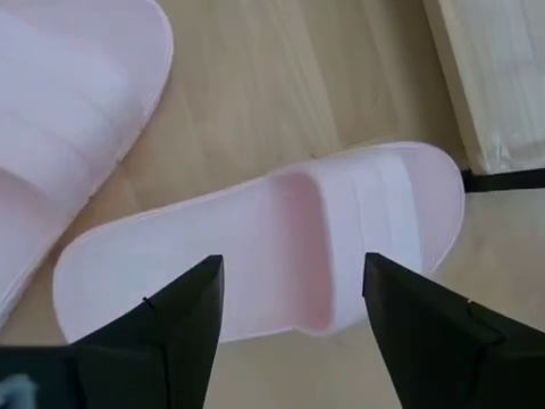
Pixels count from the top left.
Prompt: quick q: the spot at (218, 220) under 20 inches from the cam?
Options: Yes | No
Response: Yes

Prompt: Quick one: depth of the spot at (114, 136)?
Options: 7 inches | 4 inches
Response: 7 inches

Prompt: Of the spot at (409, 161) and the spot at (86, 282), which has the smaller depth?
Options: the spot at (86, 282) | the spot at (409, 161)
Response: the spot at (86, 282)

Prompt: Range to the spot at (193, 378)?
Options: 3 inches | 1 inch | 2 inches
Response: 3 inches

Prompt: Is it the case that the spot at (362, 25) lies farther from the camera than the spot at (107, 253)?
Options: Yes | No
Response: Yes

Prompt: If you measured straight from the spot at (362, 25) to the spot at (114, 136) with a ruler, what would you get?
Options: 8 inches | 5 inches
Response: 8 inches

